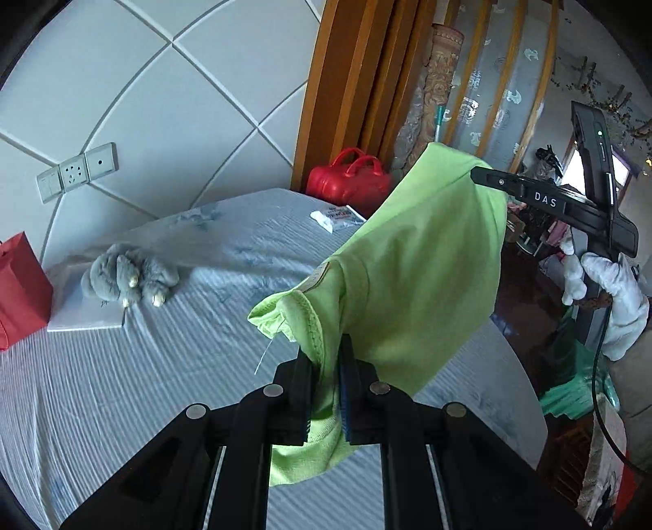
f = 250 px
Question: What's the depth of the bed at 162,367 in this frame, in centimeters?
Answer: It's about 26.6 centimeters away.

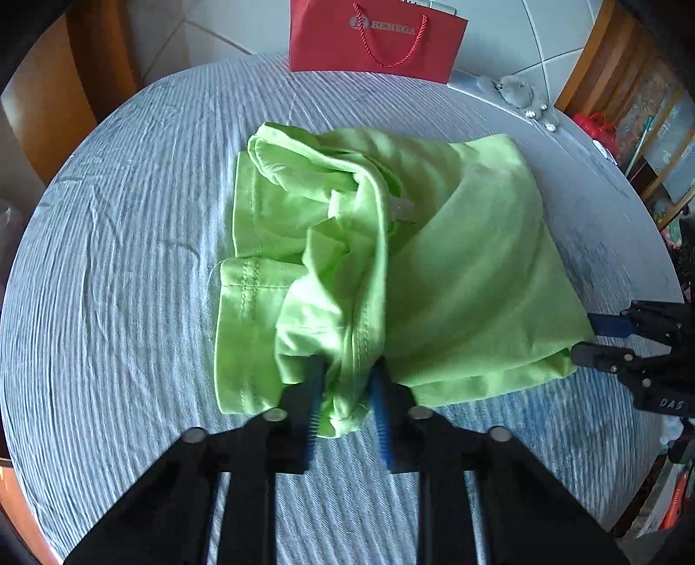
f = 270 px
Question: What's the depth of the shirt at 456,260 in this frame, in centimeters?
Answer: It's about 13.0 centimeters away.

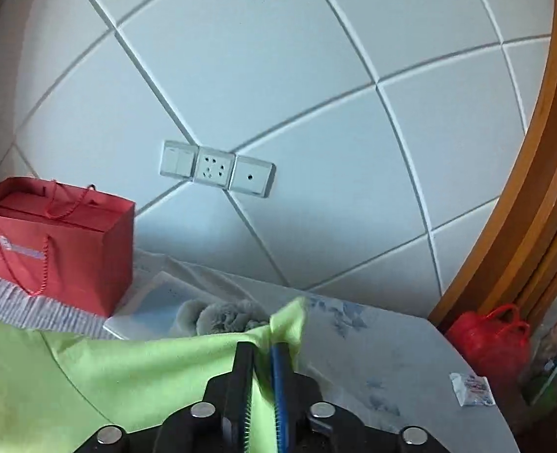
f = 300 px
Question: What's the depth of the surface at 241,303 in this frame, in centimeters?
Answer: It's about 39.9 centimeters away.

